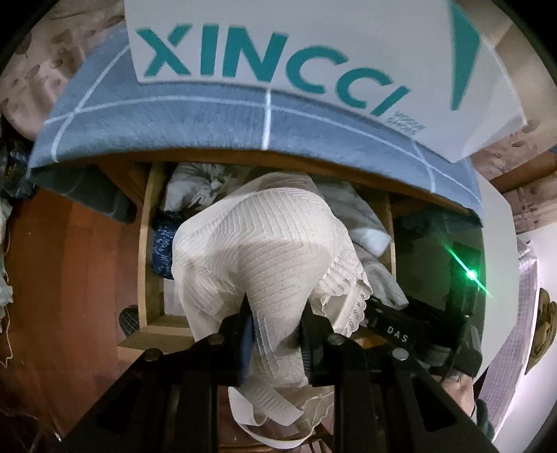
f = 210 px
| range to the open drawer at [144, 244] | 21.5 cm |
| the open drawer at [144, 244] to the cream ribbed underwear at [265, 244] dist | 17.6 cm |
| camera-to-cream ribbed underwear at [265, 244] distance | 11.5 cm |
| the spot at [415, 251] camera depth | 37.8 cm |
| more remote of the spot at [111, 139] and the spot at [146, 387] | the spot at [111, 139] |
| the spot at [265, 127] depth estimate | 9.1 cm |
